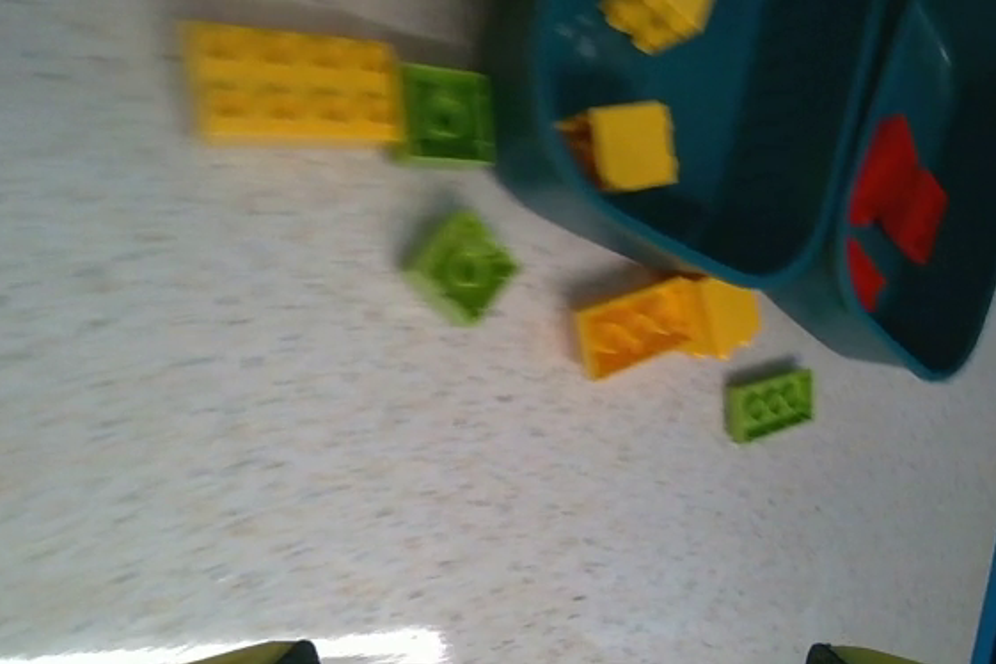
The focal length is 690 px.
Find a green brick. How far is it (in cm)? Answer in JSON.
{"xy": [448, 102], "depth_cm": 24.5}
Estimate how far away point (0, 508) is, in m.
0.204
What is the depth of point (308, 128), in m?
0.221
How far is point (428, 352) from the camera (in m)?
0.277
